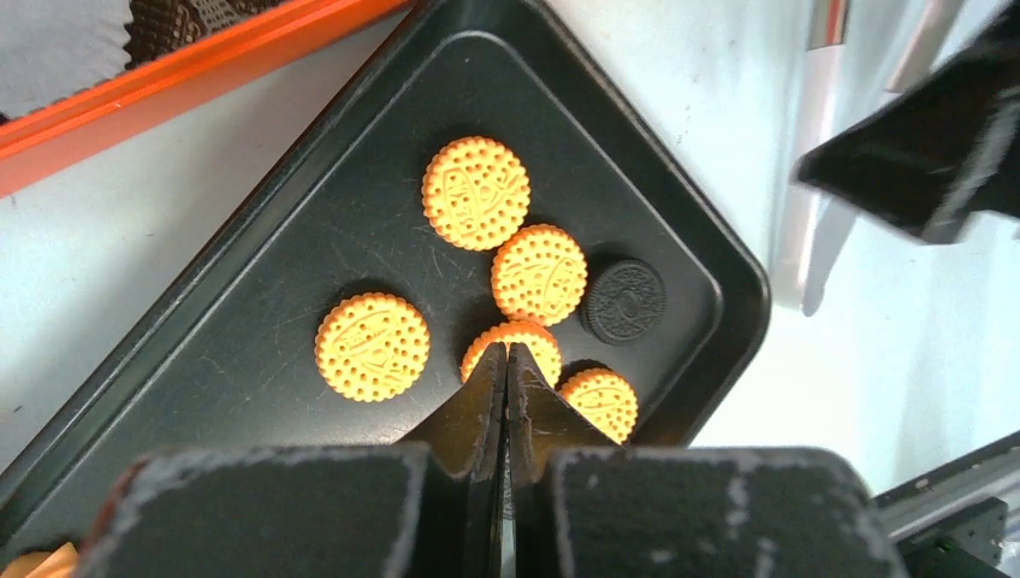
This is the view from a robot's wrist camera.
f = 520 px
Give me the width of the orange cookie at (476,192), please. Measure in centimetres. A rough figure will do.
5 cm
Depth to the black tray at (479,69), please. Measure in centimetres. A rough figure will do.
23 cm
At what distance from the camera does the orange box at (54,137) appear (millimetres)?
142 mm
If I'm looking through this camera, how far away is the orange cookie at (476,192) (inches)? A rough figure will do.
9 in
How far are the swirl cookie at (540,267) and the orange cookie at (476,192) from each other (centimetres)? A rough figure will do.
5 cm
